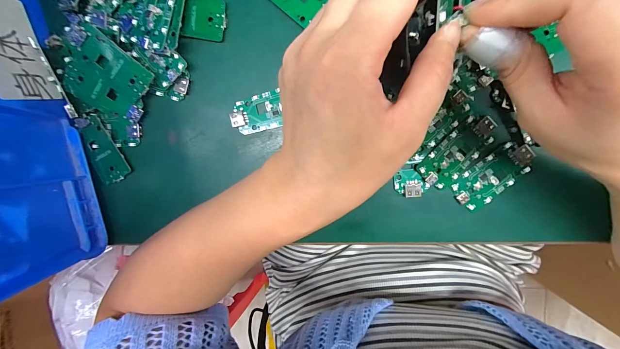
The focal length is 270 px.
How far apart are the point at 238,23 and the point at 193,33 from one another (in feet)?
0.13

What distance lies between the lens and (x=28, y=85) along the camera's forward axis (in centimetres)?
22.3

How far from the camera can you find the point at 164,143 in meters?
0.25

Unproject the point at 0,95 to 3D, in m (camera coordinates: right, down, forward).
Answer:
(-0.225, -0.057, 0.198)

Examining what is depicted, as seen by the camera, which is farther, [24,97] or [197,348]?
[24,97]

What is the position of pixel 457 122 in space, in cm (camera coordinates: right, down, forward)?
(11.3, -4.0, 20.9)

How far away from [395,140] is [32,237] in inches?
10.64

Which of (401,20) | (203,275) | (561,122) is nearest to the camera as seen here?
(401,20)

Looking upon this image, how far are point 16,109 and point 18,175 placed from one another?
52mm

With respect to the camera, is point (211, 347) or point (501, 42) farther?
point (211, 347)

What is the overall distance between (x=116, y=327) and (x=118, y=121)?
166mm

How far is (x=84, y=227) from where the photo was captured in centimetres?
24.0

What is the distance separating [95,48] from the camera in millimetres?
217

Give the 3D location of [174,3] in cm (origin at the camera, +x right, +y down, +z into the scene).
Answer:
(-10.8, -13.6, 21.8)

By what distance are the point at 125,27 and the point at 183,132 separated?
0.311 ft

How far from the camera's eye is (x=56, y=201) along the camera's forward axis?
22.6 centimetres

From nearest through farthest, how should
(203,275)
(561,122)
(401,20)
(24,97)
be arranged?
(401,20) → (561,122) → (203,275) → (24,97)

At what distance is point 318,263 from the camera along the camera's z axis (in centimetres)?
35.7

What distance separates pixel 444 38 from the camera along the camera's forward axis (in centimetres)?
12.2

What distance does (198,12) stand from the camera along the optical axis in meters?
0.23

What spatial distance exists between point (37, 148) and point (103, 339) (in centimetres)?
16.1

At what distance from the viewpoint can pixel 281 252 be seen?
37.0 cm

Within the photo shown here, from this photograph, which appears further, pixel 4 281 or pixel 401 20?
pixel 4 281
